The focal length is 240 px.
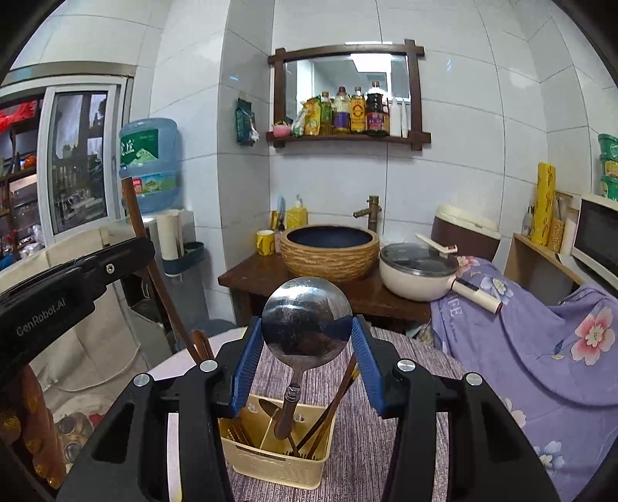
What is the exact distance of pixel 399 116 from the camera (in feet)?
2.668

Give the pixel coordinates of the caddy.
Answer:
(278, 467)

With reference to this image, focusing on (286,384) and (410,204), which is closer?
(286,384)

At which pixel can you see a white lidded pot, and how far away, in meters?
(417, 274), 0.650 meters

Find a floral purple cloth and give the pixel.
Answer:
(541, 340)

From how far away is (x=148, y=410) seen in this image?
50mm

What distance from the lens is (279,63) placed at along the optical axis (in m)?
0.905

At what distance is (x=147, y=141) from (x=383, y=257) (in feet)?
3.119

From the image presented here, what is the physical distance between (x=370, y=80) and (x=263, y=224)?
0.918 m

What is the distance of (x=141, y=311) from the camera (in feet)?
2.894

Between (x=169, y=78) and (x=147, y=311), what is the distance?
1115 mm

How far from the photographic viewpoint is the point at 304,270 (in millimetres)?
815

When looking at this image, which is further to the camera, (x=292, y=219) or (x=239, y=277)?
(x=292, y=219)

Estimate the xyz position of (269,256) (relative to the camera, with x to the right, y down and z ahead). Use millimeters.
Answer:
(-185, -20, 1122)

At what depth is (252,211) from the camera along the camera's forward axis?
108.6 cm

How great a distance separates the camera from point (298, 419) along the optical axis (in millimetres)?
235

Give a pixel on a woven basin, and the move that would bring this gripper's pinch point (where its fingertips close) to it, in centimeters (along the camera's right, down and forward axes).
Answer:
(328, 251), offset (6.3, -6.4, 62.4)

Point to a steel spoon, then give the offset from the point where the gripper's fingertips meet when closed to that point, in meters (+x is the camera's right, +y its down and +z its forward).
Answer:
[307, 315], offset (-0.002, -0.010, -0.017)

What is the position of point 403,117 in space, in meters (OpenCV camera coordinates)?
(0.403, -0.606, 0.821)

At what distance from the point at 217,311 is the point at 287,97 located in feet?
3.727

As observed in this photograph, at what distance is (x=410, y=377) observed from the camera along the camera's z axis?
6.9 centimetres

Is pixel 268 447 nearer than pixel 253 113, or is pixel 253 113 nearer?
pixel 268 447

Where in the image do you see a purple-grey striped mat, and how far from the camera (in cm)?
(367, 444), 29.3 cm
